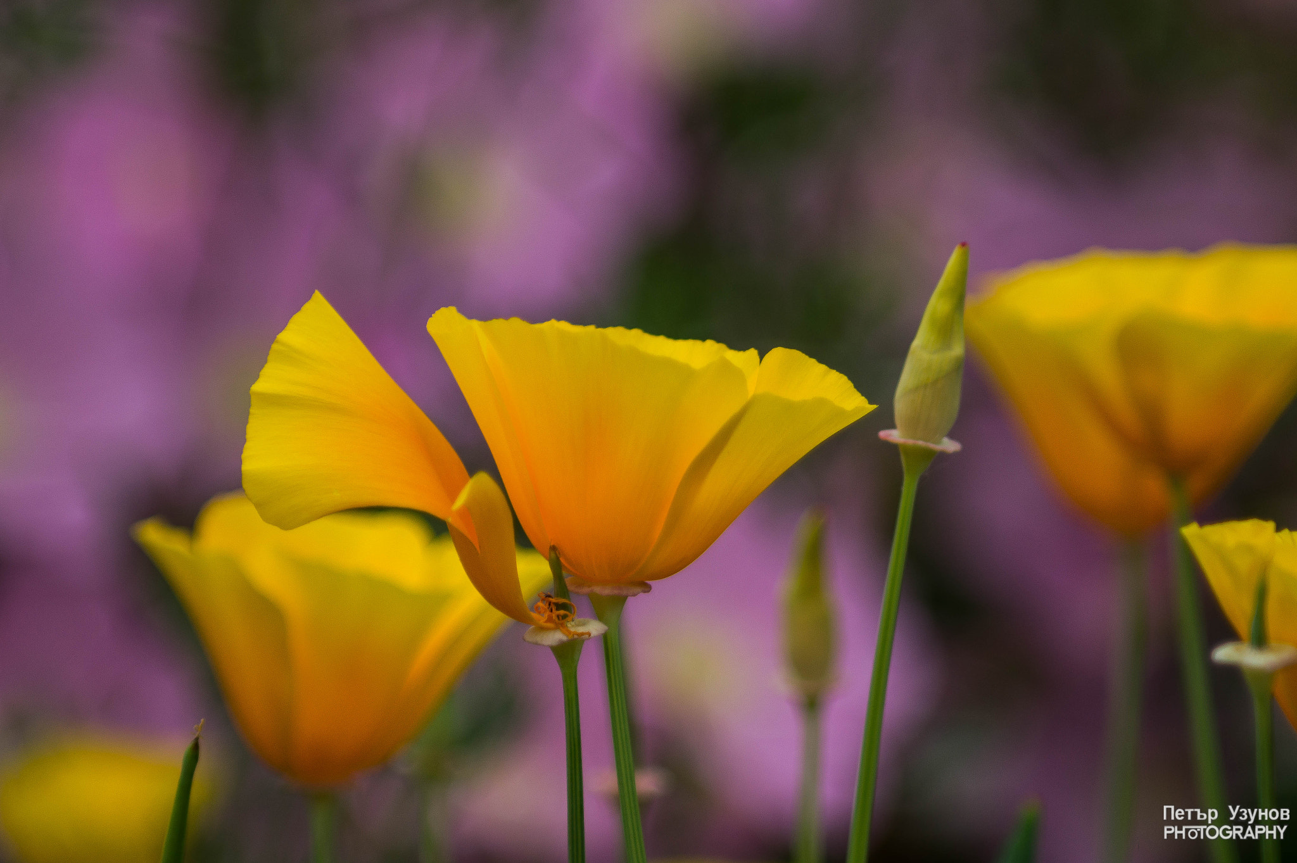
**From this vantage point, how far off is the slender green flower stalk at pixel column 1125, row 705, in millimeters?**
263 mm.

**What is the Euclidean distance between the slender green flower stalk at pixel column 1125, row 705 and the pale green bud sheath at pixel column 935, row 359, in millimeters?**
Best guess: 107 mm.

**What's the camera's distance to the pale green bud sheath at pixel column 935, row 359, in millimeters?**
The camera is 177 mm from the pale green bud sheath at pixel column 935, row 359.

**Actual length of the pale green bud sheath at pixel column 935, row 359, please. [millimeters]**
Estimated 20 mm.

